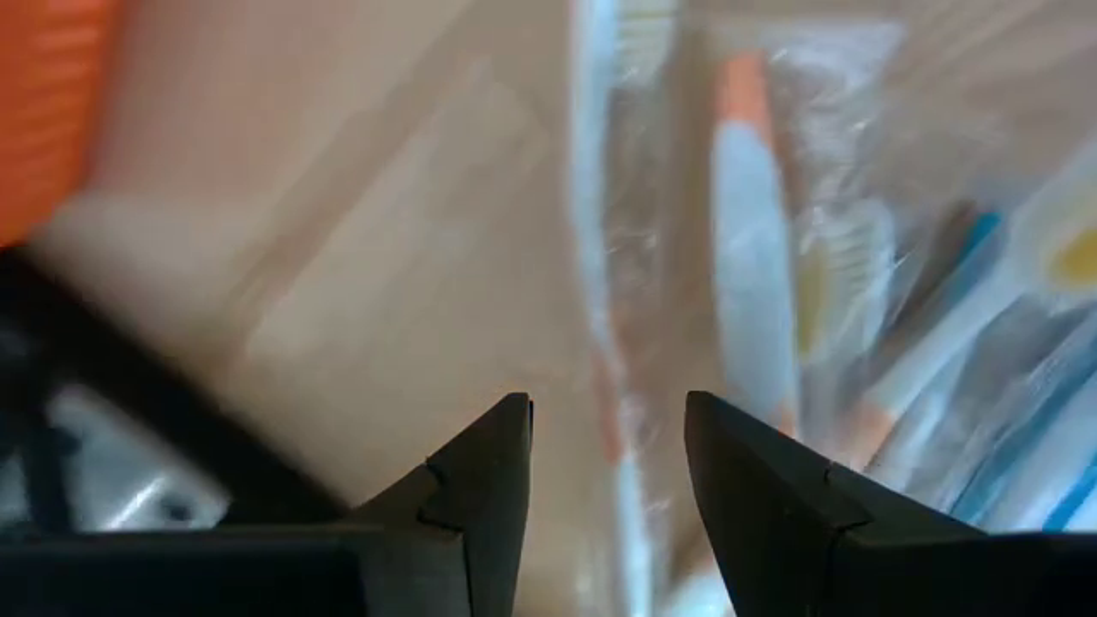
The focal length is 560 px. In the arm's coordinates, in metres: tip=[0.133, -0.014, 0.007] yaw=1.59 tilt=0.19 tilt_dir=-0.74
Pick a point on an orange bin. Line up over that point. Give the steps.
Orange bin: at (59, 33)
Where the gripper would land: (608, 356)
Error right in the picture: about -0.102 m
Error up in the picture: about 0.068 m
Picture right, in the arm's axes = (cos(yaw), sin(yaw)) = (cos(1.59), sin(1.59)) = (-0.019, 1.000)
Picture up, in the arm's axes = (-sin(yaw), cos(yaw)) = (-1.000, -0.019)
Move = error right * picture right + error up * picture up = -0.102 * (-0.019, 1.000) + 0.068 * (-1.000, -0.019) = (-0.066, -0.103) m
New position = tip + move = (0.133, -0.014) + (-0.066, -0.103) = (0.067, -0.117) m
Distance to move = sqrt((-0.066)^2 + (-0.103)^2) = 0.122 m
Lined up to begin with (within 0.02 m)? 0.122 >= 0.02, so no
